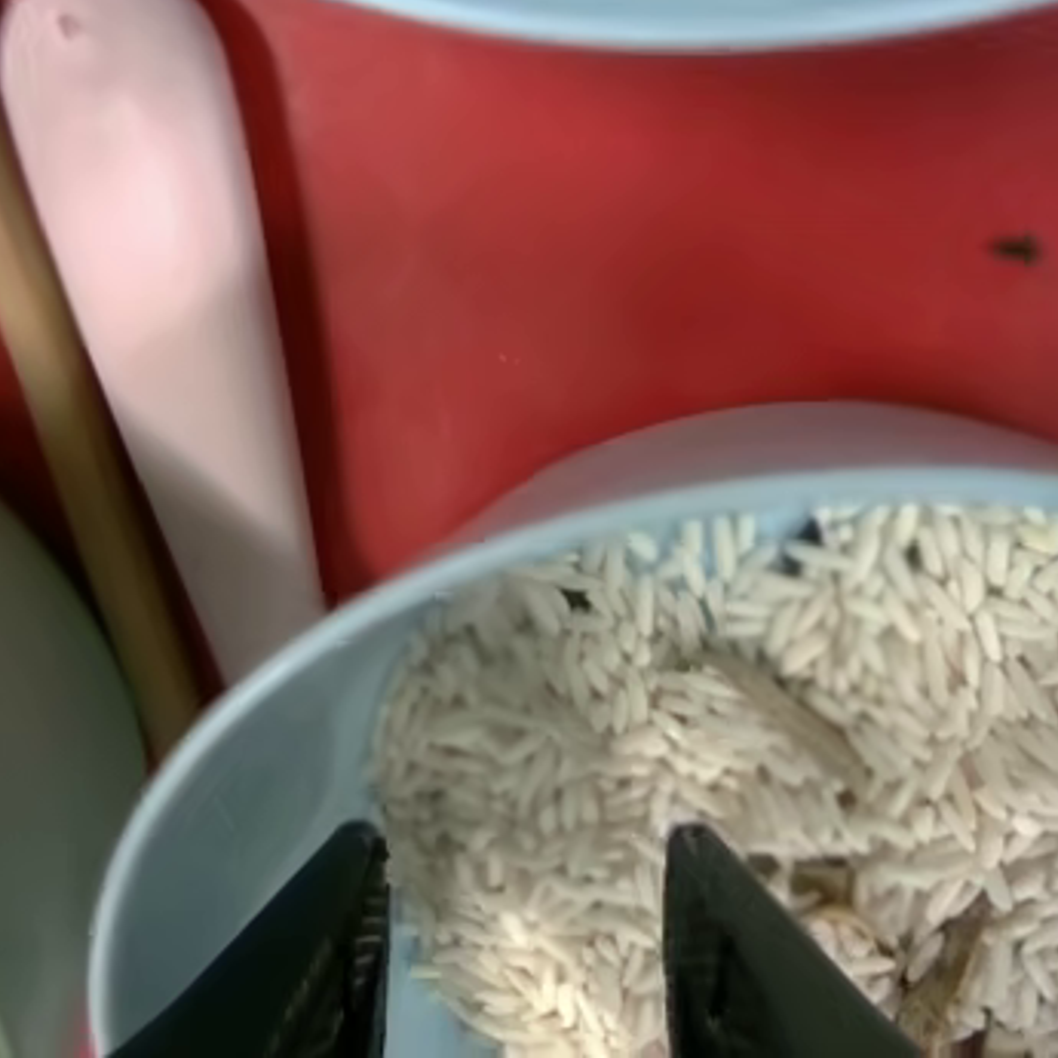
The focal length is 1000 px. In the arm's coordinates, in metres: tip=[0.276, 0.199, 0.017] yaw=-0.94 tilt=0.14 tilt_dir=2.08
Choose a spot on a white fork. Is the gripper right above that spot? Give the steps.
White fork: pixel (170, 323)
Where the gripper would land: (543, 764)
Error right in the picture ≈ -0.037 m
Error up in the picture ≈ 0.047 m
Picture right, in the arm's axes = (cos(yaw), sin(yaw)) = (cos(-0.94), sin(-0.94)) = (0.590, -0.808)
Picture up, in the arm's axes = (-sin(yaw), cos(yaw)) = (0.808, 0.590)
Move = error right × picture right + error up × picture up = -0.037 × (0.590, -0.808) + 0.047 × (0.808, 0.590) = (0.016, 0.058) m
New position = tip + move = (0.276, 0.199) + (0.016, 0.058) = (0.292, 0.257) m
Length of the move = √(0.016² + 0.058²) = 0.060 m
Lined up (within 0.02 m)? 0.060 ≥ 0.02, so no
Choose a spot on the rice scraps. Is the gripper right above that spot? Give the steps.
Rice scraps: pixel (903, 725)
Where the gripper would land: (543, 764)
Error right in the picture ≈ 0.037 m
Error up in the picture ≈ 0.009 m
Picture right, in the arm's axes = (cos(yaw), sin(yaw)) = (cos(-0.94), sin(-0.94)) = (0.590, -0.808)
Picture up, in the arm's axes = (-sin(yaw), cos(yaw)) = (0.808, 0.590)
Move = error right × picture right + error up × picture up = 0.037 × (0.590, -0.808) + 0.009 × (0.808, 0.590) = (0.029, -0.025) m
New position = tip + move = (0.276, 0.199) + (0.029, -0.025) = (0.305, 0.174) m
Length of the move = √(0.029² + (-0.025)²) = 0.038 m
Lined up (within 0.02 m)? 0.038 ≥ 0.02, so no
